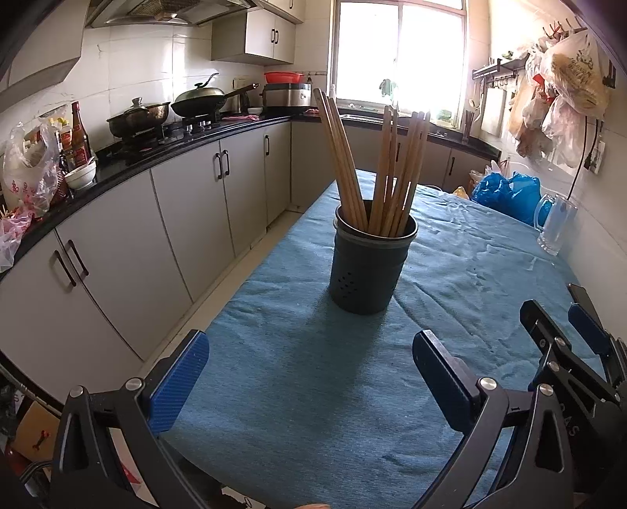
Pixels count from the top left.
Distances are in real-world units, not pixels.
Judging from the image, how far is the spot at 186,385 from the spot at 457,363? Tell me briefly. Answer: Around 11.0 centimetres, point to point.
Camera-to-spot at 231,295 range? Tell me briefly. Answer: It's 120.9 centimetres away.
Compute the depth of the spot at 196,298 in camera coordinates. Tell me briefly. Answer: Maybe 108.0 centimetres.
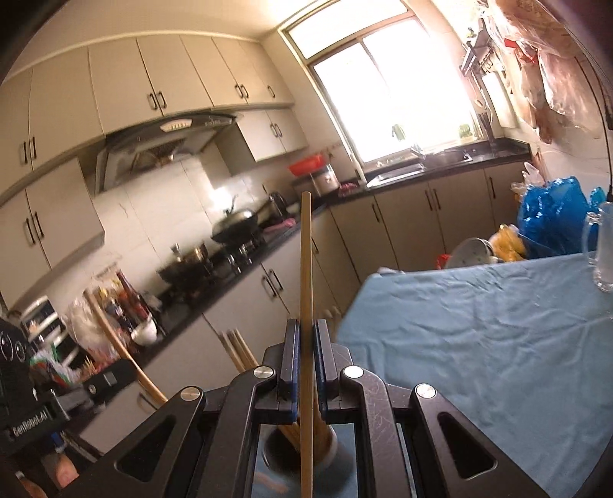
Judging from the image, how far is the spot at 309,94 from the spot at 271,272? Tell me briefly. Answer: Around 164.8 centimetres, point to point.
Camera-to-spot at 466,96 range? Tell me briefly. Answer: It's 104.9 centimetres away.
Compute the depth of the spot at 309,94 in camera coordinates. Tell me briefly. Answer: Maybe 169.8 centimetres.
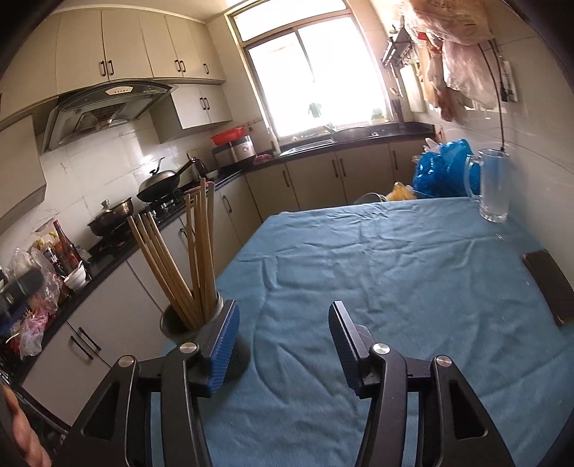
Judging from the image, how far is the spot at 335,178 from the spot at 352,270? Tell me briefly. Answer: Around 122.6 centimetres, point to point.
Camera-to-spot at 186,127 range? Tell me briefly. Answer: It's 138.4 centimetres away.
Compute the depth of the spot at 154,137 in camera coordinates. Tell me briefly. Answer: Maybe 141.3 centimetres.
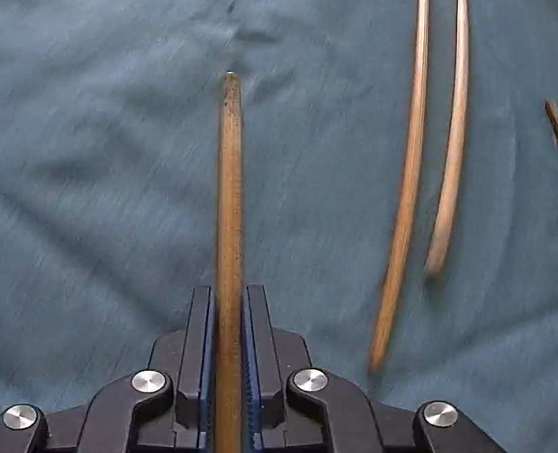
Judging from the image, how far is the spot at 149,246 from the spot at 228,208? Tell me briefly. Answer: Around 2.9 centimetres, point to point.
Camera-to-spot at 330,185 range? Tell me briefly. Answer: It's 15.7 centimetres away.
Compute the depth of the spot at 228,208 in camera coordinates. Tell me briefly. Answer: Maybe 13.9 centimetres.
